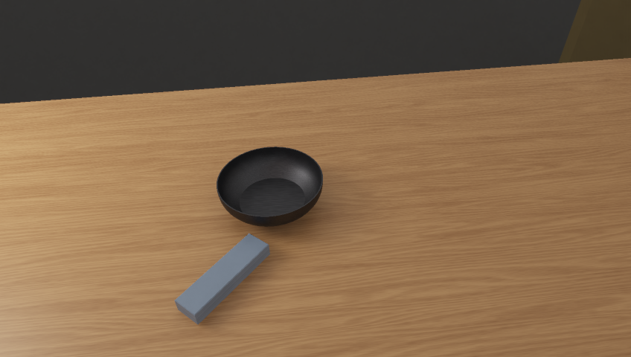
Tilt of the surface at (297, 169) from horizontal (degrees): 47
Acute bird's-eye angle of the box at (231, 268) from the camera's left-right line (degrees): 54
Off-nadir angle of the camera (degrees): 49
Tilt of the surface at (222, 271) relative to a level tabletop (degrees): 0
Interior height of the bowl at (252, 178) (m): 0.033
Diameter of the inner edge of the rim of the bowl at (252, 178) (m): 0.120
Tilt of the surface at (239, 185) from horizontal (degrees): 37
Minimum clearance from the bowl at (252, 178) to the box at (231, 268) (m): 0.010
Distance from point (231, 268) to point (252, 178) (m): 0.147
